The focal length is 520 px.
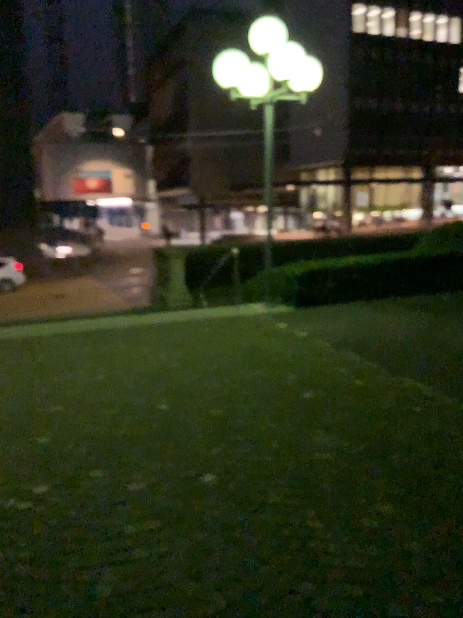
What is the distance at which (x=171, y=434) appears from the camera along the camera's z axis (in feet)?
12.1

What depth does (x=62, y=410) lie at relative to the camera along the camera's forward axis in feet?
13.7

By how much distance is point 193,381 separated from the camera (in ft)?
15.9

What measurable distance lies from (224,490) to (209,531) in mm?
386

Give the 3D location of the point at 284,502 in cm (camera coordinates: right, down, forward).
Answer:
(29, 106, 278)

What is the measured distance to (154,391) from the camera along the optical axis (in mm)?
4602

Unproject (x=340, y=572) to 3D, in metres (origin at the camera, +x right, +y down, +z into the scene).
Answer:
(0.47, 1.15, 2.24)

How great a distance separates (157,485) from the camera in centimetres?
300

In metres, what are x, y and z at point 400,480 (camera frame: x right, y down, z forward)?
(0.96, 1.01, 2.97)

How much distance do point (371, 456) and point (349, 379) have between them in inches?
59.5

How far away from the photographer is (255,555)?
92.8 inches

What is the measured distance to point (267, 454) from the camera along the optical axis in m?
3.33

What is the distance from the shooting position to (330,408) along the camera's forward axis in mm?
4059

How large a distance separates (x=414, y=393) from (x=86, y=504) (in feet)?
9.10

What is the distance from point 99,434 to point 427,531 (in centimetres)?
223

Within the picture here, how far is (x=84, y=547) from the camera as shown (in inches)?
96.2

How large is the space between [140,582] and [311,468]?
127 centimetres
